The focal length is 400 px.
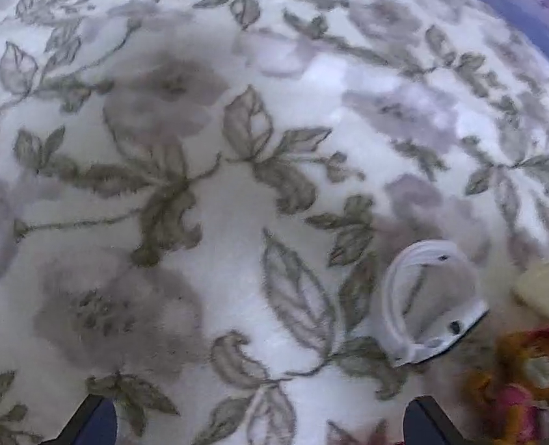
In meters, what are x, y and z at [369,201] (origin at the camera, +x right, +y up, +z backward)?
(0.048, 0.011, -0.198)

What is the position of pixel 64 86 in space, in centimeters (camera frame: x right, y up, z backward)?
(-11.5, 8.2, -19.4)

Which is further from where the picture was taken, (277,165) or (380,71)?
(380,71)

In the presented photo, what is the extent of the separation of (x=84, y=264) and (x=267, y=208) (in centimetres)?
8.7

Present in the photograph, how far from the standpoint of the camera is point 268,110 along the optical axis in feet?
0.686

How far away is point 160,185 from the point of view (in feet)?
0.591

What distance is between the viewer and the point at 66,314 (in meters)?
0.149

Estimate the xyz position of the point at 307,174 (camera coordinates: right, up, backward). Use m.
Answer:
(0.016, 0.024, -0.197)

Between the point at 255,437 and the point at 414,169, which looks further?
the point at 414,169

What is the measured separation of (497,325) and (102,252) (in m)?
0.200

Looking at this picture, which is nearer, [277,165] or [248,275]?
[248,275]

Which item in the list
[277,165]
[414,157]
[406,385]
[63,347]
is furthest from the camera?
[414,157]

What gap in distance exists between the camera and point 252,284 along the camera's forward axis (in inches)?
6.67

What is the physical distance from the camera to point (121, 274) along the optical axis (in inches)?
6.31

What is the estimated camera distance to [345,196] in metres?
0.196

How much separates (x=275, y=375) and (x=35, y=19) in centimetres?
27.3

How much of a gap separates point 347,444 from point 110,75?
0.223 meters

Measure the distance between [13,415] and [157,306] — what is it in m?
0.081

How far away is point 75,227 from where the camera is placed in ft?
0.540

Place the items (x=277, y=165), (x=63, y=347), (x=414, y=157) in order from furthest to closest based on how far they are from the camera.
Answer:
(x=414, y=157), (x=277, y=165), (x=63, y=347)

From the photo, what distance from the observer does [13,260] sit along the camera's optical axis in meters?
0.153

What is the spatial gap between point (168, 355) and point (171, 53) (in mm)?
167

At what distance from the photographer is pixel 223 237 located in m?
0.176
